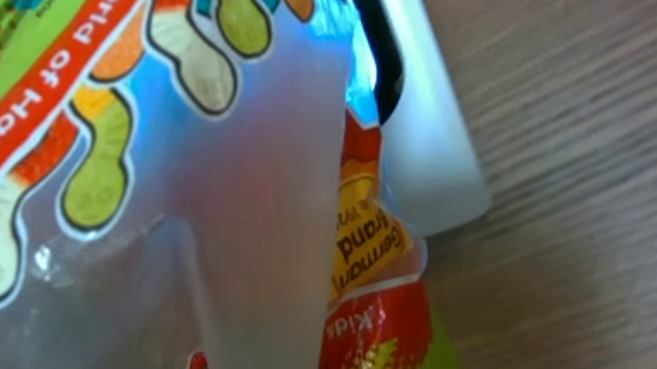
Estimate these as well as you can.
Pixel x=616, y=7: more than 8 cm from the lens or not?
Yes.
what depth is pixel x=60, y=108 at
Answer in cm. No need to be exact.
7 cm.
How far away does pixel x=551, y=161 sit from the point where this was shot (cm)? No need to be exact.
19 cm.
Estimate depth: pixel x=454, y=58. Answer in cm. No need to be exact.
20 cm.
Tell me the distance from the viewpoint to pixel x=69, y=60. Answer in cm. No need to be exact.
7 cm.
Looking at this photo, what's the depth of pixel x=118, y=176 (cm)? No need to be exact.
6 cm.
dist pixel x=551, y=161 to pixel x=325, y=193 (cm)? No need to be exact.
13 cm.
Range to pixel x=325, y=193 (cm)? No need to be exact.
8 cm.
